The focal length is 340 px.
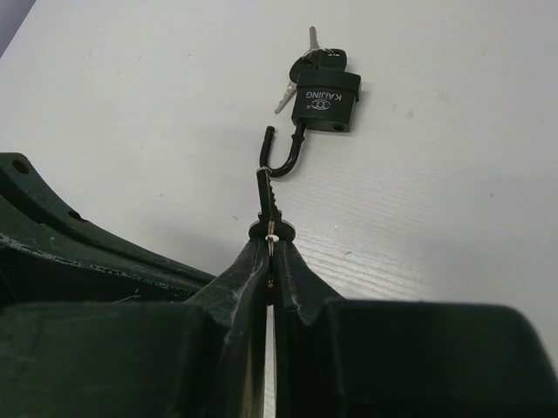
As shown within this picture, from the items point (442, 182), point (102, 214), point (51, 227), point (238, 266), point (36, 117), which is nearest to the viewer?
point (238, 266)

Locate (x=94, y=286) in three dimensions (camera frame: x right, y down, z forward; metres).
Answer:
(-0.071, 0.031, 0.132)

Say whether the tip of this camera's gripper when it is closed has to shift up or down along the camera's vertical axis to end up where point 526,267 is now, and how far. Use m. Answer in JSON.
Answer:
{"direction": "down", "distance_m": 0.024}

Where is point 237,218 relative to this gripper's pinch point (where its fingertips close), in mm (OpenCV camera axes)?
(-34, -8, 168)

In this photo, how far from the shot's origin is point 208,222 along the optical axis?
32.5cm

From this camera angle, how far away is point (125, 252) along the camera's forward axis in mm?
143

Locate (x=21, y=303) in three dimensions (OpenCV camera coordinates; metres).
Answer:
(-0.099, 0.038, 0.131)

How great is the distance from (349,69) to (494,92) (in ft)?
0.42

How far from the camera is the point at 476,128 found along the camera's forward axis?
276 millimetres

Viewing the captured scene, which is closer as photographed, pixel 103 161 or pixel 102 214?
pixel 102 214

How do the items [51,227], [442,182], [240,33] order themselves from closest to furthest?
[51,227] < [442,182] < [240,33]

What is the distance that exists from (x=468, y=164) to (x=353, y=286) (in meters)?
0.13

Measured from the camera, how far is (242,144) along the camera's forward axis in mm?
343

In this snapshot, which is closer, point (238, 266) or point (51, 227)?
point (238, 266)

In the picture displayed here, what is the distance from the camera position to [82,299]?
0.440 ft

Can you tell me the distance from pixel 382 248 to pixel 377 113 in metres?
0.12

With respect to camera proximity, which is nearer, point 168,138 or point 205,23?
point 168,138

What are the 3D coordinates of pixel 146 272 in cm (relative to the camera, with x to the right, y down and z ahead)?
(-5.2, 2.6, 13.6)

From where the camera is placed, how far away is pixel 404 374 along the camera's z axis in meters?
0.03

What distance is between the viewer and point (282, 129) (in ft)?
1.09

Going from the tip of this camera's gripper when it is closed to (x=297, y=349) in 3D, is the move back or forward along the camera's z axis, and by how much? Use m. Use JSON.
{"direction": "back", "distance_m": 0.103}

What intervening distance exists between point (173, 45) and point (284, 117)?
0.644 feet

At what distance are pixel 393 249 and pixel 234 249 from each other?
136 millimetres

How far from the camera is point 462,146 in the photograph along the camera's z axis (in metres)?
0.28

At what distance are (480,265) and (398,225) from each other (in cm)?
6.3

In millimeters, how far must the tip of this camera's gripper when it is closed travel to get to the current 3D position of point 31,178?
112

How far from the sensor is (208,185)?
339mm
